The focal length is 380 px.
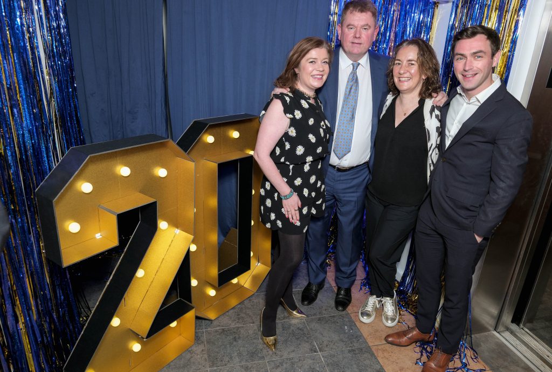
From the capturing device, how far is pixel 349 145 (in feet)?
7.16

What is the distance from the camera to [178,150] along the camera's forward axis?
5.85ft

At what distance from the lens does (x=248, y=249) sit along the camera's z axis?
2.42m

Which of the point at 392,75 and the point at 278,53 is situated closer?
the point at 392,75

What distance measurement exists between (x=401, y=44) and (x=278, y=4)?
33.2 inches

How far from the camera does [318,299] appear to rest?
8.55ft

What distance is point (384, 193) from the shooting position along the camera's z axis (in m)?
2.13

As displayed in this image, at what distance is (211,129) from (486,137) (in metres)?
1.32

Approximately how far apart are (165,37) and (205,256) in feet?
4.24

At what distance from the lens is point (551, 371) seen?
2082mm

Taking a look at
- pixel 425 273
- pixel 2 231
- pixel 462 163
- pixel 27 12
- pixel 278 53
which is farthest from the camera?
pixel 278 53

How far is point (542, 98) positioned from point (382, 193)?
2.94 feet

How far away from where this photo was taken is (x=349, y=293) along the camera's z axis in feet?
8.47

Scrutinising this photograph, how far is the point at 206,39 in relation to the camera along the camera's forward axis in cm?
231

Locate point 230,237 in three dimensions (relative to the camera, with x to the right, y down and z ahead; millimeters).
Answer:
(-311, 351, 2602)

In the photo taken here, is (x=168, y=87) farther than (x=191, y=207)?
Yes

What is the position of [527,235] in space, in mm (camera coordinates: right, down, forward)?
(1370, 269, 2078)

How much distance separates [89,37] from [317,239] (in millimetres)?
1776

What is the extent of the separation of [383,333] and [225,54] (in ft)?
6.51

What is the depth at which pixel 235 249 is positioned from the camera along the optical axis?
256 centimetres

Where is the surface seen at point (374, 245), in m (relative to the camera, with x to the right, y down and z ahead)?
(0.58, 0.35, 2.25)

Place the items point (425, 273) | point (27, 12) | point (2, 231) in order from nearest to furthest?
point (2, 231), point (27, 12), point (425, 273)

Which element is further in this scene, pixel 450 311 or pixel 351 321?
pixel 351 321
